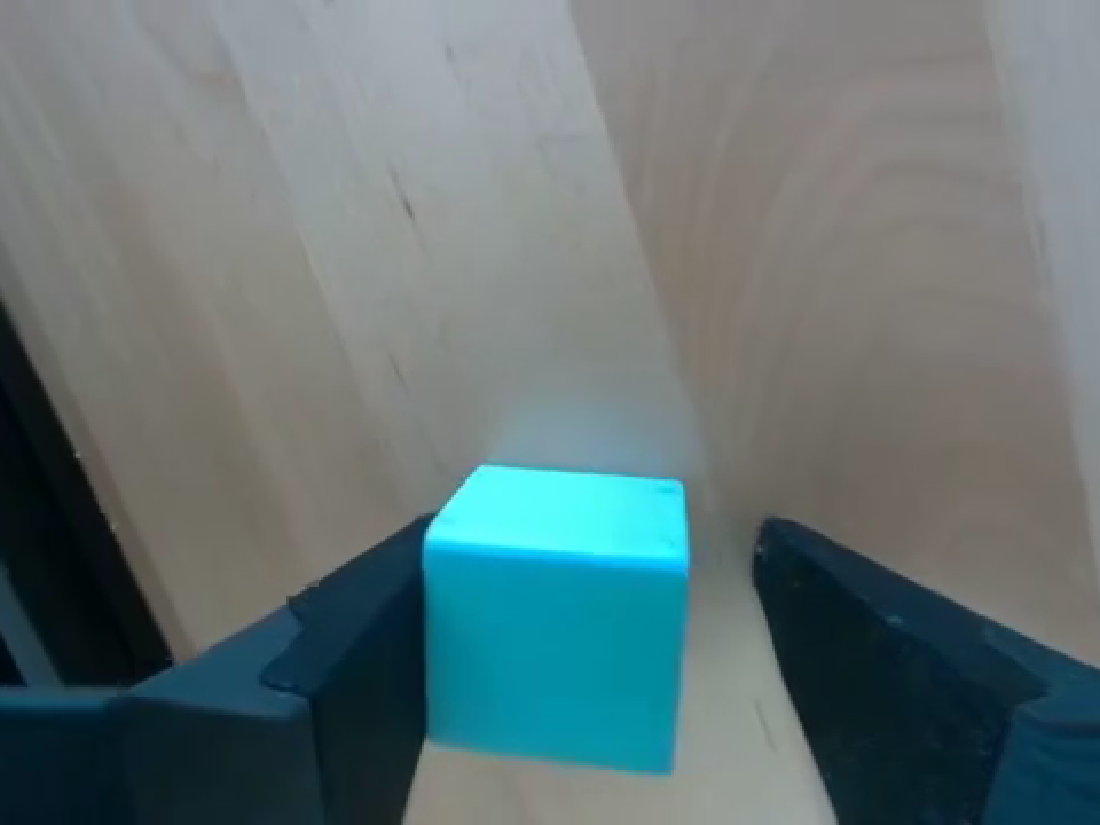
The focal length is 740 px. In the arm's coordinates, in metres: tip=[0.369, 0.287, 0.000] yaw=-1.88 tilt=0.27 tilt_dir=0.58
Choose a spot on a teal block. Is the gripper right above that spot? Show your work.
Teal block: pixel (558, 608)
Spot straight below the gripper: (614, 551)
Gap right in the picture ~ -0.002 m
Gap up in the picture ~ 0.004 m
Picture right, in the arm's axes = (cos(yaw), sin(yaw)) = (cos(-1.88), sin(-1.88)) = (-0.304, -0.953)
Picture up, in the arm's axes = (-sin(yaw), cos(yaw)) = (0.953, -0.304)
Move = gap right * picture right + gap up * picture up = -0.002 * (-0.304, -0.953) + 0.004 * (0.953, -0.304) = (0.004, 0.001) m
Target = tip + move = (0.369, 0.287) + (0.004, 0.001) = (0.373, 0.288) m
Distance to move = sqrt(0.004**2 + 0.001**2) = 0.004 m
Lined up (within 0.02 m)? 0.004 < 0.02, so yes
